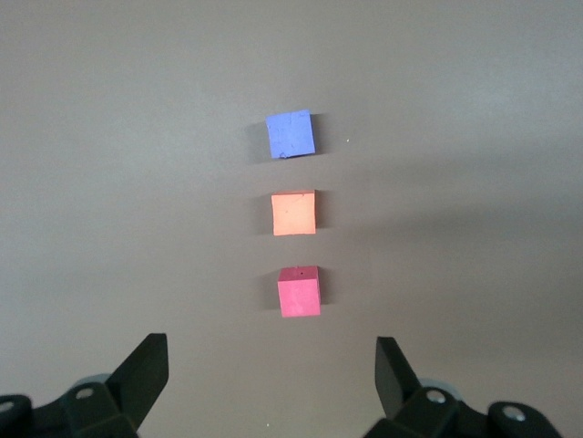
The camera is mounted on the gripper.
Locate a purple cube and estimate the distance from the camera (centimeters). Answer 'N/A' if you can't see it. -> (291, 134), 48.9 cm
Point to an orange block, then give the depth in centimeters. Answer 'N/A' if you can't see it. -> (294, 213), 51.3 cm
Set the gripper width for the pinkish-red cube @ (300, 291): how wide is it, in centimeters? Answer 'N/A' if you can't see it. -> ~6.5 cm
